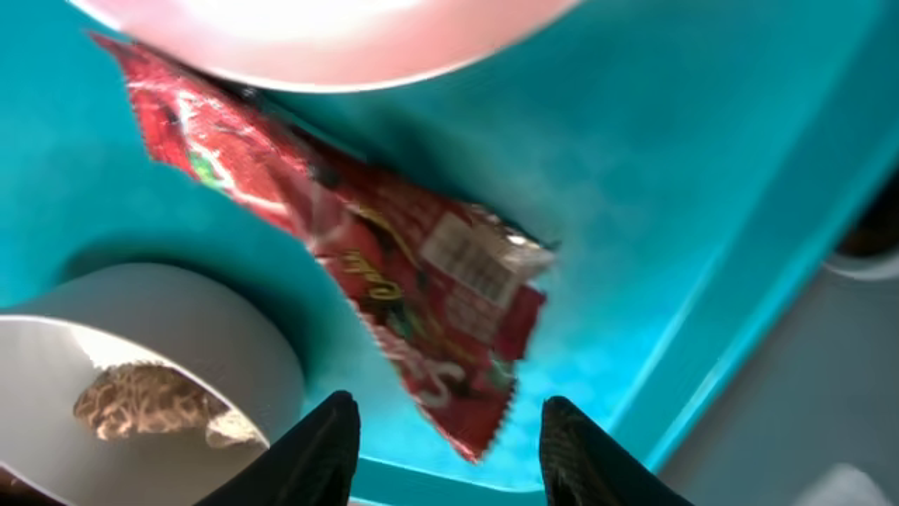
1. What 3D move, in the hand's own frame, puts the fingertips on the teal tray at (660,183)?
2.4 in right, 1.3 in up and 2.3 in forward
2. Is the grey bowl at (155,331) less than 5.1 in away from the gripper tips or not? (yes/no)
yes
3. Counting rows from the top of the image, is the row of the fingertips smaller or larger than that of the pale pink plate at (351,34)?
larger
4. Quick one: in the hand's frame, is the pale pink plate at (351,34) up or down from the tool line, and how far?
2.8 in up
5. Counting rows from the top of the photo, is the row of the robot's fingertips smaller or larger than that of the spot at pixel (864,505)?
smaller
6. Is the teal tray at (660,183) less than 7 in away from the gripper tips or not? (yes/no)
yes
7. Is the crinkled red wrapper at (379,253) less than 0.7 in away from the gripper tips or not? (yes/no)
no
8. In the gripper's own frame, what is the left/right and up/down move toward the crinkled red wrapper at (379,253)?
0.7 in left and 0.9 in up
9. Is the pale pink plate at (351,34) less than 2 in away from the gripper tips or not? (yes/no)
no
